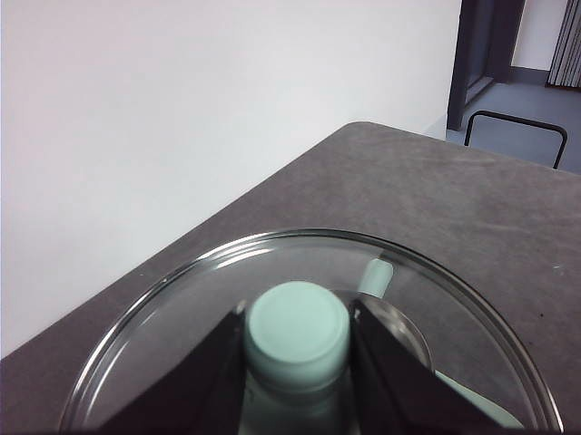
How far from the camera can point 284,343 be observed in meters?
0.103

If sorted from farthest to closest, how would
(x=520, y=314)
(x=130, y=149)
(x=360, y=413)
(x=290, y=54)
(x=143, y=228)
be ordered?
(x=290, y=54) > (x=143, y=228) > (x=130, y=149) > (x=520, y=314) > (x=360, y=413)

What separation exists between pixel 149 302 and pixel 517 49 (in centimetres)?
356.3

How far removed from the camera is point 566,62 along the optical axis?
2854 mm

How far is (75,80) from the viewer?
50.4cm

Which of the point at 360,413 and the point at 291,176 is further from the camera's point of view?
the point at 291,176

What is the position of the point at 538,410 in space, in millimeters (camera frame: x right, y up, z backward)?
(76, -61, -130)

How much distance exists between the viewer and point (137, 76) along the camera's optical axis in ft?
1.843

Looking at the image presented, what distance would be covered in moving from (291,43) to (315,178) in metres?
0.259

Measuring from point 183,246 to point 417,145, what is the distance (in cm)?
54.7

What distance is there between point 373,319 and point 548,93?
3.386 m

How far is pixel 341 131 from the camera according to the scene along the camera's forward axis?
3.251 ft

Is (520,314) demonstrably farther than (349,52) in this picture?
No

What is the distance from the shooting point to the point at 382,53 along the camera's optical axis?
40.86 inches

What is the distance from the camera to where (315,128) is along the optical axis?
3.034ft

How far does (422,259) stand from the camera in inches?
6.77

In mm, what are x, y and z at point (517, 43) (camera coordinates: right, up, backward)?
(1606, 1277, -3017)
